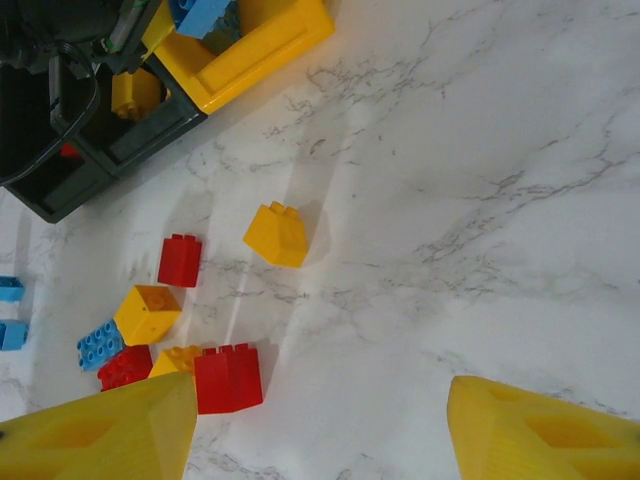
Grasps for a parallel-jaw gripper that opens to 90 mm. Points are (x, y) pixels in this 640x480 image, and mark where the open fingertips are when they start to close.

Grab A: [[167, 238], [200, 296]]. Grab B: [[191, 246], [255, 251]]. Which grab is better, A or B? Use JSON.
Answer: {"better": "A", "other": "finger_hits_object"}

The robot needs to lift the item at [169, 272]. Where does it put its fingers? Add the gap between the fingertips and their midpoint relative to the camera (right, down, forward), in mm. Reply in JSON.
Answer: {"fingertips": [[157, 251], [216, 268]], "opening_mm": 78, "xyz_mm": [-114, 14, 333]}

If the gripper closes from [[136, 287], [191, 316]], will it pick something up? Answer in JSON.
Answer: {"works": true}

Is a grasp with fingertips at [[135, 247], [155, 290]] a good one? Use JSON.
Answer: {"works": false, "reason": "finger_hits_object"}

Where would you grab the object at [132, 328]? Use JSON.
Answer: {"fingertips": [[153, 280], [175, 329]]}

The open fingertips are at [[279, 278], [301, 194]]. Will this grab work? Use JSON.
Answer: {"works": true}

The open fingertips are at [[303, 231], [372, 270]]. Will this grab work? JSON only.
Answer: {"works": false, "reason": "finger_hits_object"}

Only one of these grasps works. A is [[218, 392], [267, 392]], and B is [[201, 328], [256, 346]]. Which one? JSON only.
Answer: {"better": "A", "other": "slips"}

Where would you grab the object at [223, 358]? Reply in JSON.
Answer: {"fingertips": [[235, 331], [240, 419]]}

